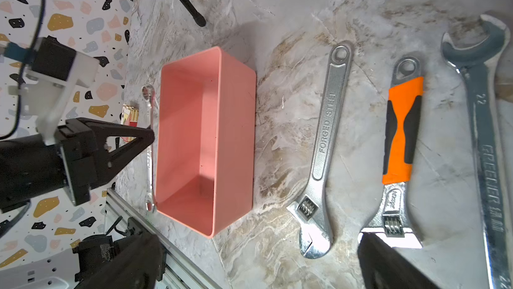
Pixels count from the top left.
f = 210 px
Relative to the jaws, the side-to-side position of the orange-and-black-handled adjustable wrench seen at (401, 131) is 13.7 centimetres to the right.
Along the tool axis, the orange-and-black-handled adjustable wrench seen at (401, 131) sits beyond the tool tip by 12.0 centimetres.
